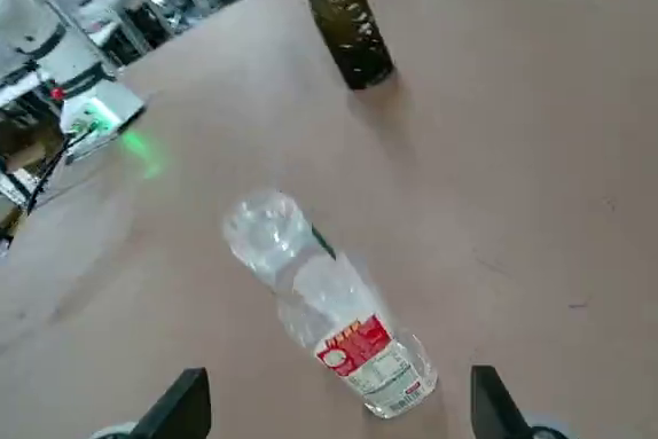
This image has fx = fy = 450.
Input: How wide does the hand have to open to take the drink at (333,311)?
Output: around 5.8 centimeters
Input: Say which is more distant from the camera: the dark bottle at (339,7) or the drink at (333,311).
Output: the dark bottle
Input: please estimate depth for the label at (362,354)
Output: around 26.7 centimeters
